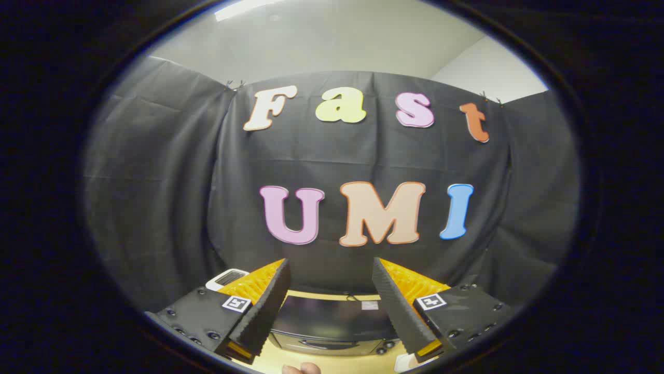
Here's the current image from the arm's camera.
So how far away from us is the point at (247,99) in this picture? [m] A rough figure will do.
around 0.70 m

What's the camera's distance to the point at (231,191)? [m] A rough figure will do.
around 0.72 m

the depth at the point at (461,143)? [m] A rough figure will do.
around 0.64 m

How far apart, point to point, are the point at (461,143) and the point at (344,231)? [m] A rough figure will do.
around 0.76 m

What's the camera depth reading for the point at (449,87)? [m] A rough figure will do.
around 0.63 m

From where this photo was taken, how far away is the point at (344,231)? [m] A rough figure will do.
around 0.69 m

Please verify whether the lens is less than 2 m from the point at (473,225).
yes

How far are the point at (449,213) and the point at (231,191) from each other? [m] A rough figure will do.
around 1.05 m

